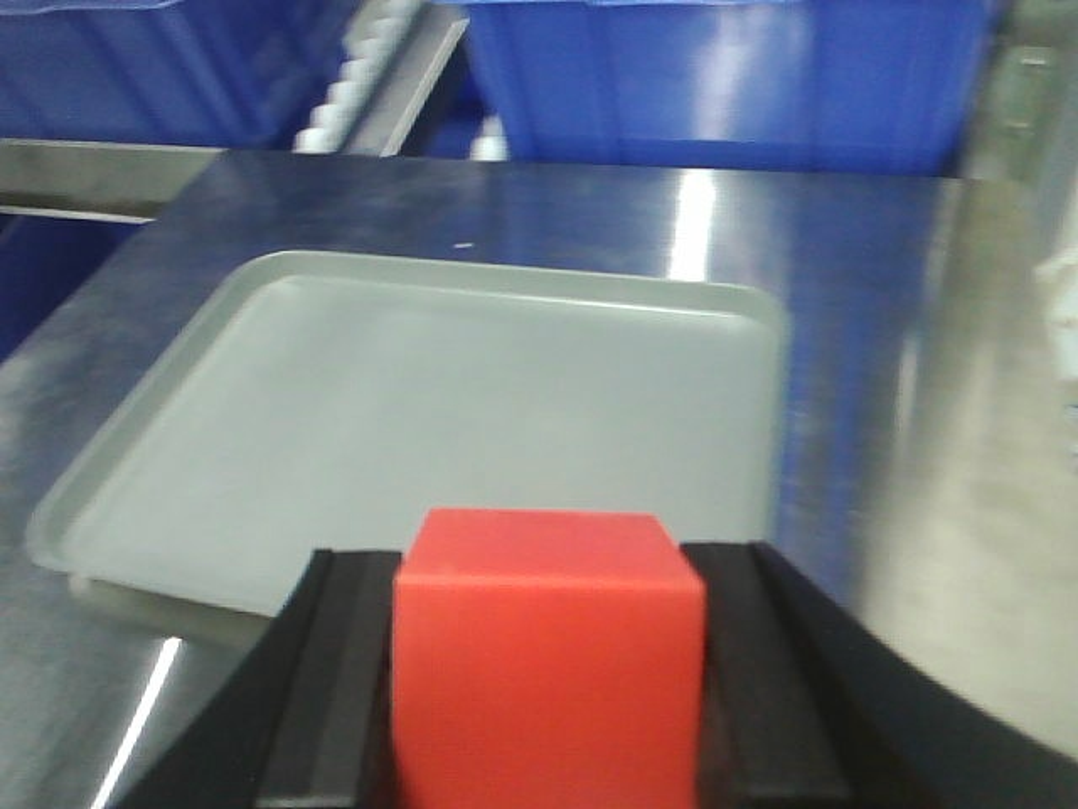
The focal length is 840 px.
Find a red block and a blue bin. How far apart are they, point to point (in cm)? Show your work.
Red block: pixel (548, 627), depth ≈ 8.5 cm
Blue bin: pixel (805, 85), depth ≈ 54.7 cm
Offset in the image plane ≈ 27.3 cm
Depth offset = 54.7 - 8.5 = 46.2 cm
Straight-line distance = sqrt(offset in the image plane^2 + depth offset^2) = sqrt(27.3^2 + 46.2^2) = 53.7 cm
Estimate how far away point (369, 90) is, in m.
0.740
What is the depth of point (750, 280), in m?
0.478
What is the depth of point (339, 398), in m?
0.451
